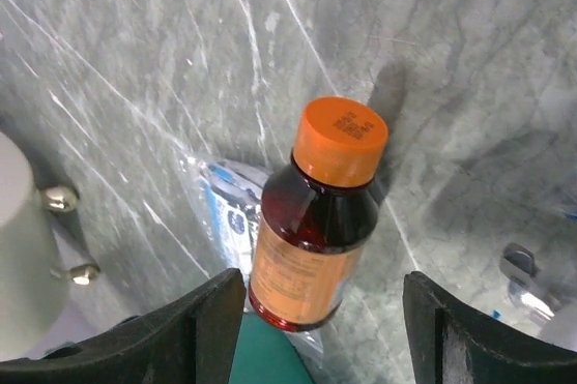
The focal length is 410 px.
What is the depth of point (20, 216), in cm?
34.4
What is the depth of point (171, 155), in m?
0.250
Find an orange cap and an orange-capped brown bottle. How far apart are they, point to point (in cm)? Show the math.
Orange cap: at (342, 135), depth ~ 12.3 cm
Orange-capped brown bottle: at (318, 223), depth ~ 13.8 cm
Offset across the image ~ 2.8 cm
Depth offset = 13.8 - 12.3 = 1.5 cm
Straight-line distance = sqrt(offset across the image**2 + depth offset**2) = sqrt(2.8**2 + 1.5**2) = 3.2 cm
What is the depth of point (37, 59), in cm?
29.7
